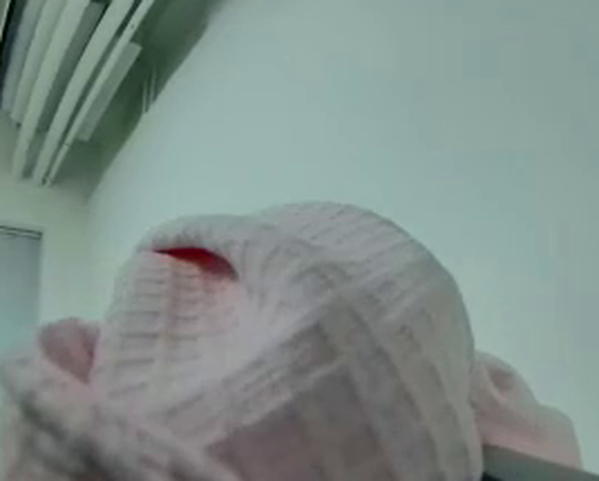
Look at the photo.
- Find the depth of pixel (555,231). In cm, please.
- approximately 43.9 centimetres
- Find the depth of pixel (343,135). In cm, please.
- approximately 73.2 centimetres
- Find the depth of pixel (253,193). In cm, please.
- approximately 90.8 centimetres
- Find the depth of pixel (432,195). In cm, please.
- approximately 58.0 centimetres
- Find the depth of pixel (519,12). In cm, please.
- approximately 49.6 centimetres
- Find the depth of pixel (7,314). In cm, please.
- approximately 164.7 centimetres
